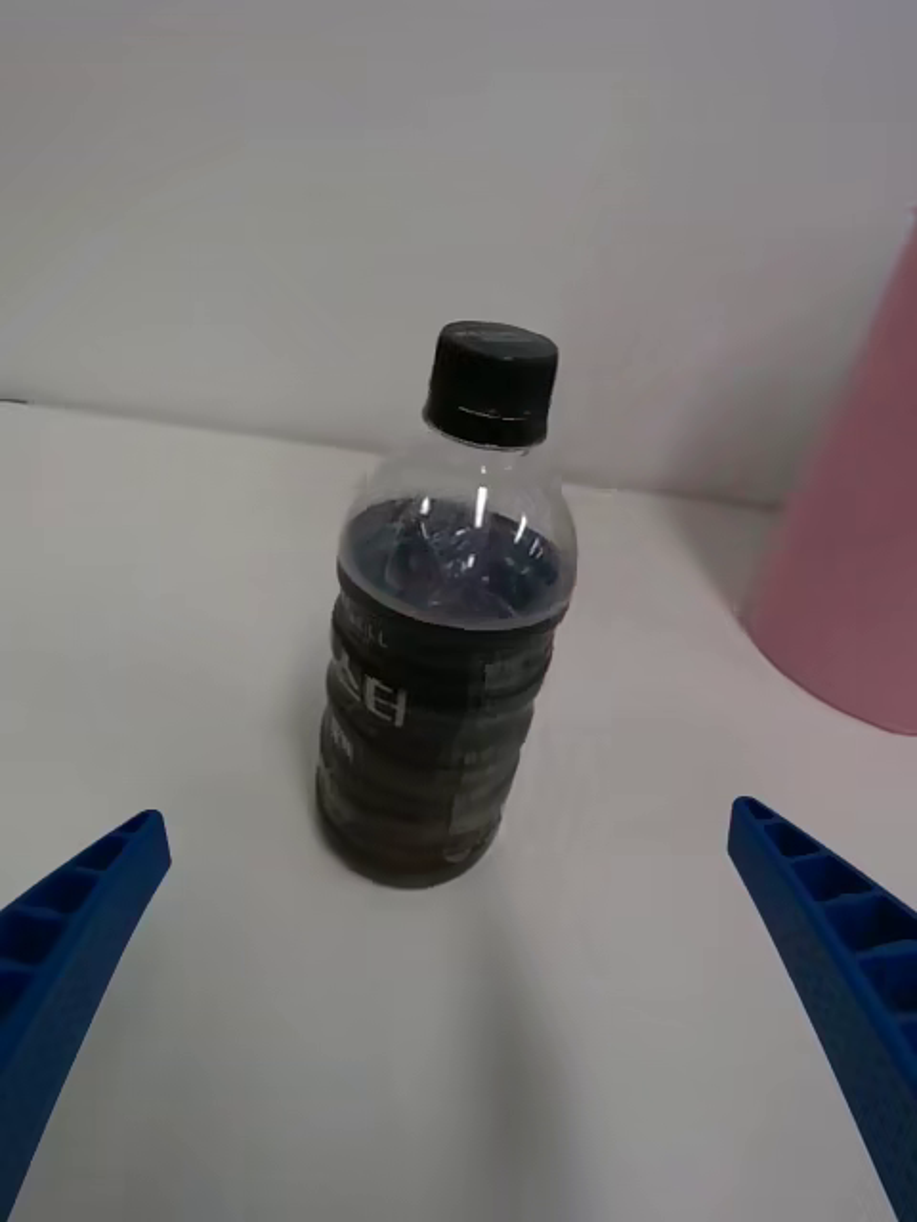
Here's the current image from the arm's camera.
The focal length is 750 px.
### gripper aperture needed for the bottle? Round it.
I'd put it at 0.06 meters.

